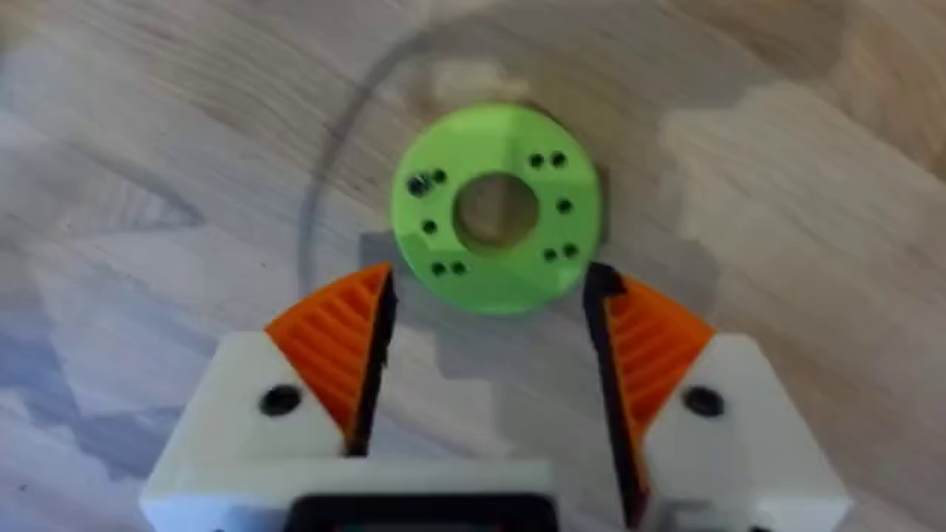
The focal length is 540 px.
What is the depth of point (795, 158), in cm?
22.9
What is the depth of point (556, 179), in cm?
21.7
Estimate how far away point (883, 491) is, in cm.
28.1
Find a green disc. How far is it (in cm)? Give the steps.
Pixel: (491, 139)
Edges: (496, 105), (496, 314)
Size in the image = 314 - 105 = 209 px
Physical size ~ 8.8 cm
Depth = focal length * physical size / size in the image = 540 * 8.8 / 209 = 22.7 cm
